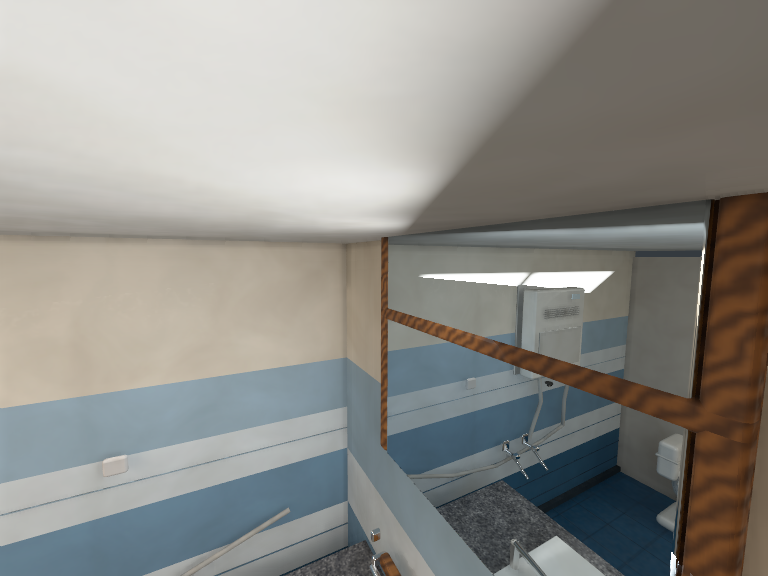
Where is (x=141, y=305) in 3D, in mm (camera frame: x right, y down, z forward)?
(-1239, 89, 1634)

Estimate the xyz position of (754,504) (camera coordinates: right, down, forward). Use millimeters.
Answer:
(603, 352, 520)

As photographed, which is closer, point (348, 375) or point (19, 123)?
point (19, 123)

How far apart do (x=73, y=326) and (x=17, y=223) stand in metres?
0.845

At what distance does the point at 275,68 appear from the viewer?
154 millimetres

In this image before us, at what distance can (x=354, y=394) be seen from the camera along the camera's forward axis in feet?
6.847

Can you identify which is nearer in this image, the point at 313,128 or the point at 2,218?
the point at 313,128

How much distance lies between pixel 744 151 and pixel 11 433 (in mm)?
2448

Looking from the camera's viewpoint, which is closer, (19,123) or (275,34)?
(275,34)

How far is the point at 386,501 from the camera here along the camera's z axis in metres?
1.728

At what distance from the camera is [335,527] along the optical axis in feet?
7.398

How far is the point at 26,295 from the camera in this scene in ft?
4.715

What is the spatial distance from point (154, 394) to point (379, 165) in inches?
77.08

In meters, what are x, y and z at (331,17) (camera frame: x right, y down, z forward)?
(-0.020, -0.102, 0.121)

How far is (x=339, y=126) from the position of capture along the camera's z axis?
8.75 inches

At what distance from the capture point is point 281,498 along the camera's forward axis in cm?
206.0

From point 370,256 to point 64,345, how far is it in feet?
5.009

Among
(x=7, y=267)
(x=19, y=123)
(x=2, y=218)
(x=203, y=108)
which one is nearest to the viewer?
(x=203, y=108)

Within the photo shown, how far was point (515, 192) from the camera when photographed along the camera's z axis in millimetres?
442

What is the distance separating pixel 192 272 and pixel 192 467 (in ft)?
3.614

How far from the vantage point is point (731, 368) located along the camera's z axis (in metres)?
0.468

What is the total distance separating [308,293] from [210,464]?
113.0 centimetres

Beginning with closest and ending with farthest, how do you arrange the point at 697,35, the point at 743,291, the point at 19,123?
the point at 697,35 < the point at 19,123 < the point at 743,291
